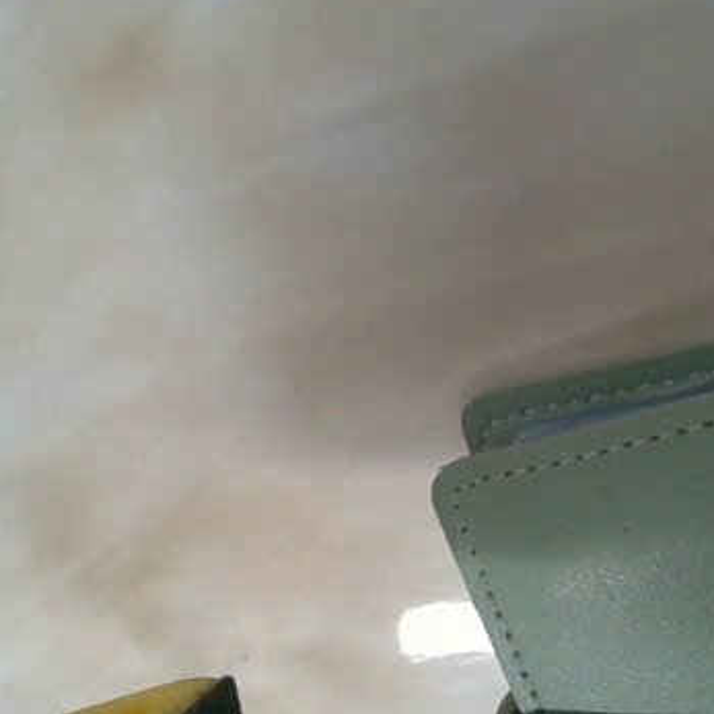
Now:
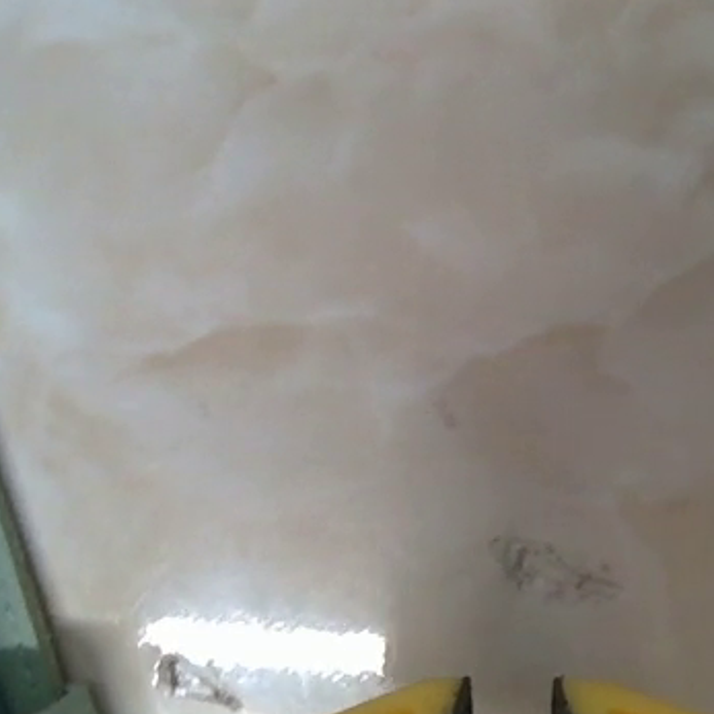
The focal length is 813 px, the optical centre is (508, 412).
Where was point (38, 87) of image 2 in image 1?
out of view
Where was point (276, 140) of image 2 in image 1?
out of view
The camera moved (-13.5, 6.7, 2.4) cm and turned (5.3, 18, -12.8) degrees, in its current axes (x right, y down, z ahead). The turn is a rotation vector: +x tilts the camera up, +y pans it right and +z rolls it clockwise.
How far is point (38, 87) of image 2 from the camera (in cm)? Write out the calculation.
Same point in image 1: out of view, so can't triangulate
Depth by eye ≈ 9.8 cm
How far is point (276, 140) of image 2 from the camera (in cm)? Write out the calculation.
Same point in image 1: out of view, so can't triangulate
Depth by eye ≈ 9.6 cm
